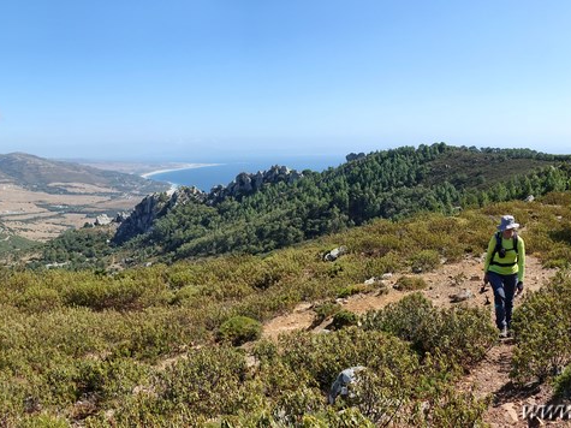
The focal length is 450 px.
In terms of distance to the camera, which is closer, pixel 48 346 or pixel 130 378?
pixel 130 378

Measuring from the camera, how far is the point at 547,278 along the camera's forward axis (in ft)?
44.4

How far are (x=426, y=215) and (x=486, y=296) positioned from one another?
657 inches

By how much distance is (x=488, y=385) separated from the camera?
650cm

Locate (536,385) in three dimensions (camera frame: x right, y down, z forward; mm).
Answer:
(3400, 2321, 6058)

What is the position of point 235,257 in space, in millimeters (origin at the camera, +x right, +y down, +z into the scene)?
(-2555, 2244, 23146)

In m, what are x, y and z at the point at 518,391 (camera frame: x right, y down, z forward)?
(3.17, 2.41, 6.09)

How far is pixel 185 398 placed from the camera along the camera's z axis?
6237 millimetres

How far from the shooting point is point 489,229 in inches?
846

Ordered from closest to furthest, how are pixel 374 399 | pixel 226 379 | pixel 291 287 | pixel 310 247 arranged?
pixel 374 399, pixel 226 379, pixel 291 287, pixel 310 247

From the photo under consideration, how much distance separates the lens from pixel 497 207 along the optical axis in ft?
88.9

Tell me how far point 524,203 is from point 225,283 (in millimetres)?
20713

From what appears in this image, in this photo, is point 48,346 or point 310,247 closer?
point 48,346

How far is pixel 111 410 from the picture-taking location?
23.4ft

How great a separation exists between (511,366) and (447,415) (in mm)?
3084

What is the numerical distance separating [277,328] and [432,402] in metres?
7.29

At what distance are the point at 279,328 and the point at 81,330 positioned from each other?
488 centimetres

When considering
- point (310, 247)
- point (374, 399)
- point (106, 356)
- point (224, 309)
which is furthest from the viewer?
point (310, 247)

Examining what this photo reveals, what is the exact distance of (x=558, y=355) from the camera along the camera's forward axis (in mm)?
6021

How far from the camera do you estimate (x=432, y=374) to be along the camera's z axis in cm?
628

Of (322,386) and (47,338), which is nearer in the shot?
(322,386)

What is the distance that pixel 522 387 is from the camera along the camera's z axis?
6144mm

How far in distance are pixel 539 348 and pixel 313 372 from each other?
319cm
